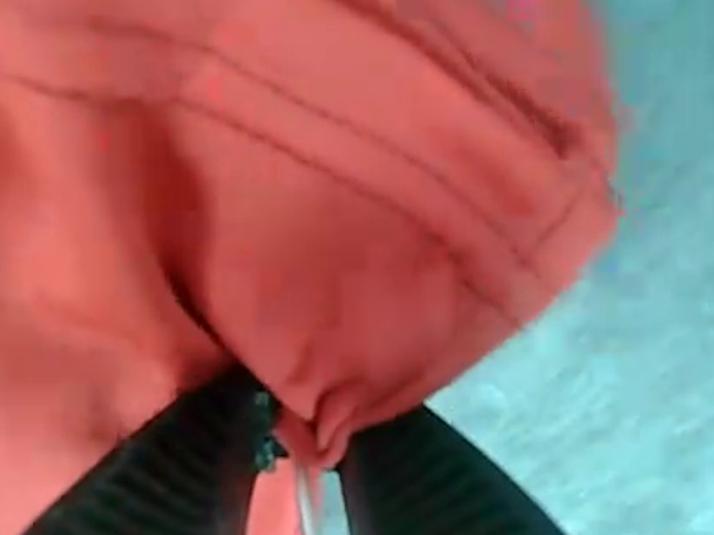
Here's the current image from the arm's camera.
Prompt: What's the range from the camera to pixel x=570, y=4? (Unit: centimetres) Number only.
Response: 11.0

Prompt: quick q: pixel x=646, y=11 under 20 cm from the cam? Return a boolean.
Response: True

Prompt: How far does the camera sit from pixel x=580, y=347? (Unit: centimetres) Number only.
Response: 14.9

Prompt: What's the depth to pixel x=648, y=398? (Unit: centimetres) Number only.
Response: 15.7

